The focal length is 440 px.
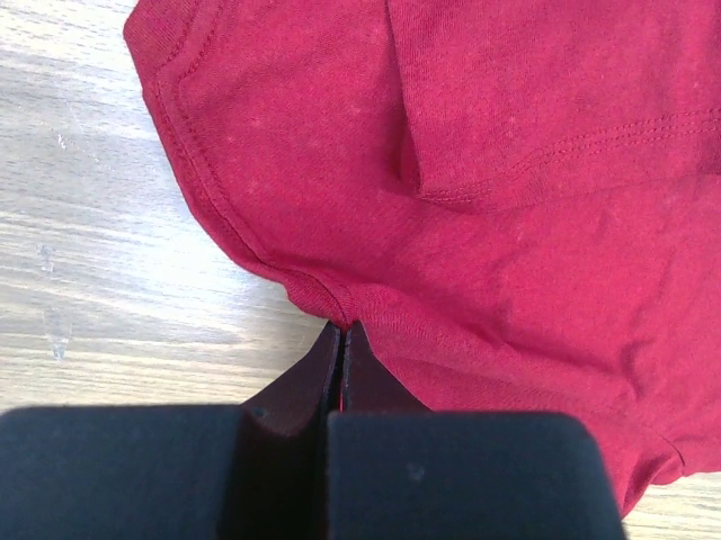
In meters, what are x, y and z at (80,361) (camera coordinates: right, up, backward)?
(-0.128, -0.039, -0.197)

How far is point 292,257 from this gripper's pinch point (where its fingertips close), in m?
0.051

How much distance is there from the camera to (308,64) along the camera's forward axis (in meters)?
0.166

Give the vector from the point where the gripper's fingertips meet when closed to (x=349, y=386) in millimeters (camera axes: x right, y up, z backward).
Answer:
(4, -4, 59)

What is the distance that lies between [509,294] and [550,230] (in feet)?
0.110

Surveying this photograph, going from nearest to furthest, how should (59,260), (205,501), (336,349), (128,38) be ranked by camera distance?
(205,501) < (336,349) < (128,38) < (59,260)

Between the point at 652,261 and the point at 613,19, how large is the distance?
10.6 centimetres

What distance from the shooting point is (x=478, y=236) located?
0.632 feet

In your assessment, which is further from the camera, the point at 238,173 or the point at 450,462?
the point at 238,173

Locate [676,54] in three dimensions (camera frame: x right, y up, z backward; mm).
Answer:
(124, 87, -172)

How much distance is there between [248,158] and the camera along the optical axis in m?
0.173

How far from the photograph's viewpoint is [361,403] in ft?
0.266

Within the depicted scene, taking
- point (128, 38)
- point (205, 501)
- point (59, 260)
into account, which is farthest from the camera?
point (59, 260)

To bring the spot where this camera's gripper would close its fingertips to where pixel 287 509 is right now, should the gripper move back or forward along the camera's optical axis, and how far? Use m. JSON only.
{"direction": "back", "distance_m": 0.093}

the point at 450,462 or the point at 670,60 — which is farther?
the point at 670,60

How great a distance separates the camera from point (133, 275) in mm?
187

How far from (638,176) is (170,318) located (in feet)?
0.699

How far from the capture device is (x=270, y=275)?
0.588 feet

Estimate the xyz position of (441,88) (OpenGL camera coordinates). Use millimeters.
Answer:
(28, 68, -158)

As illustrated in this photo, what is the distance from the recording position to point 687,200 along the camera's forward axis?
0.643 ft

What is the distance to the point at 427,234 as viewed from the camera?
0.190 meters

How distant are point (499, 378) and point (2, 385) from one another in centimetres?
22.7

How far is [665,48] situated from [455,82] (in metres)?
0.089

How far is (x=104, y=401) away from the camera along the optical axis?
0.204 m

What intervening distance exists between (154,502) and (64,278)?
192 millimetres

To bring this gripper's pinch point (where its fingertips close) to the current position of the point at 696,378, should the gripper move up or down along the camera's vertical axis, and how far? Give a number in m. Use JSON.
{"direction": "down", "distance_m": 0.035}

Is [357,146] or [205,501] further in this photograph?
[357,146]
